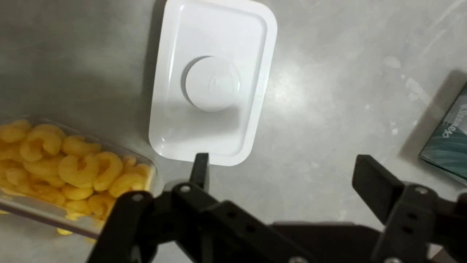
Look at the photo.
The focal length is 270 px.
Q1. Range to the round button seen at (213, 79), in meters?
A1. roughly 0.251m

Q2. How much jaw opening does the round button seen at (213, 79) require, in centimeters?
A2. roughly 5.1cm

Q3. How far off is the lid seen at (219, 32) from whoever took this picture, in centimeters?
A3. roughly 24.8cm

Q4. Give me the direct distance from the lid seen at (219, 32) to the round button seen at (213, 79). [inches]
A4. roughly 1.7in

